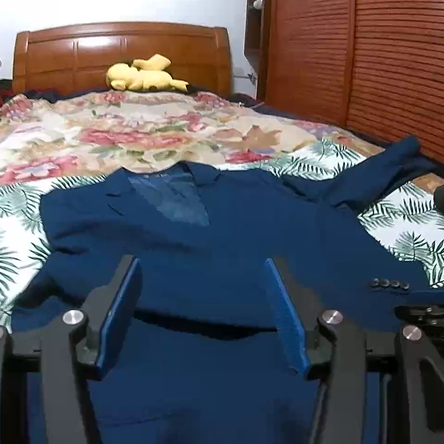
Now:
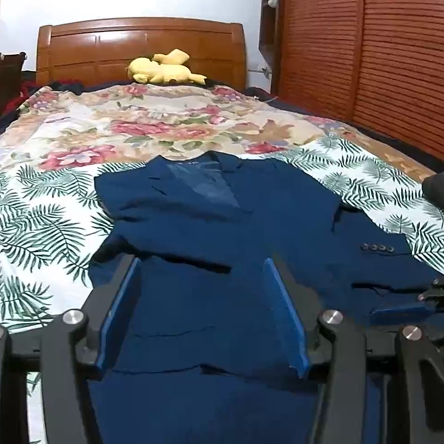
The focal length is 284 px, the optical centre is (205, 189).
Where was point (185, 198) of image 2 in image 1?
[144, 220]
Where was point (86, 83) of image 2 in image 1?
[62, 91]
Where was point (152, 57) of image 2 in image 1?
[132, 63]
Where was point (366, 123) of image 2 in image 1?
[362, 127]
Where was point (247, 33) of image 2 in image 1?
[232, 37]
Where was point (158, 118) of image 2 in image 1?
[133, 126]
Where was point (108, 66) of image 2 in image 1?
[86, 73]
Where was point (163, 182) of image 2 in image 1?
[121, 200]
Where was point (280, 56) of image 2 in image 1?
[266, 60]
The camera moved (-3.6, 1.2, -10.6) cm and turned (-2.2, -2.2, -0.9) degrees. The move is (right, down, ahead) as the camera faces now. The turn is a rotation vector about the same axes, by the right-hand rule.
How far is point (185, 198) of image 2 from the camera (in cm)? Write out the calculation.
Same point in image 1: (144, 220)
Lens distortion: small
Corrected for the turn = (144, 220) rotated by (2.2, 2.2, 0.9) degrees = (155, 208)
Disparity in x = 155 − 185 = -30 px
Pixels from centre = 155 − 205 = -50 px
Depth = (focal length × move right − pixels from centre × move ahead) ÷ disparity = (284 × (-3.6) − (-50) × (-10.6)) ÷ (-30) = (-1022.4 − 530) ÷ (-30) = -1552.4 ÷ (-30) = 51.7 cm
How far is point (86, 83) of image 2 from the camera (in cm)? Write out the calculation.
Same point in image 1: (62, 91)
Lens distortion: too large to triangulate
Depth ≈ 163.1 cm
